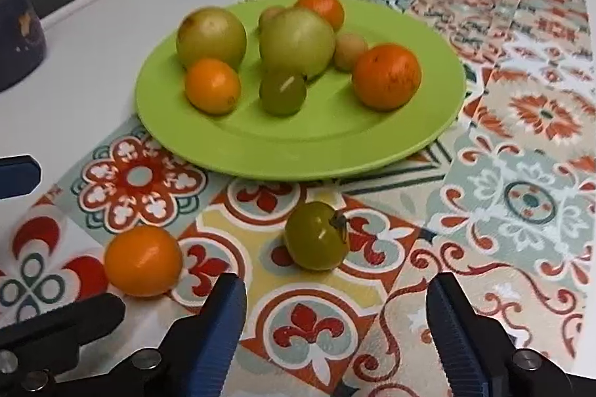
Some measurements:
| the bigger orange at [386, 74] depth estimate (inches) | 8.8 |
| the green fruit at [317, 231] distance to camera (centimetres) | 16.4 |
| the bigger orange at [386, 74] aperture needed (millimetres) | 41 |
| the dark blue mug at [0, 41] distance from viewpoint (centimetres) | 25.1 |
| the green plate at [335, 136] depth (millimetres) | 228 |
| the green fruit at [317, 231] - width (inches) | 1.0 |
